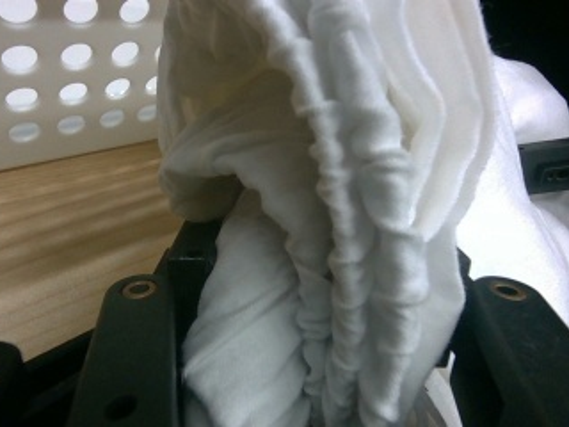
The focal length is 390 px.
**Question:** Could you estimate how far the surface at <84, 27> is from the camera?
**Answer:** Approx. 4.0 in

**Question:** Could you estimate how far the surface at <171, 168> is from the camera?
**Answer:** Approx. 3.2 in

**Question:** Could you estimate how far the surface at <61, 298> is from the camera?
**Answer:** Approx. 4.8 in

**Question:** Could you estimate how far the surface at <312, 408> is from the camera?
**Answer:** Approx. 2.8 in

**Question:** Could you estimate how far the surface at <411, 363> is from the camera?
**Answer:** Approx. 2.6 in

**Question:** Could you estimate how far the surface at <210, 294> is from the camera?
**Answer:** Approx. 2.9 in

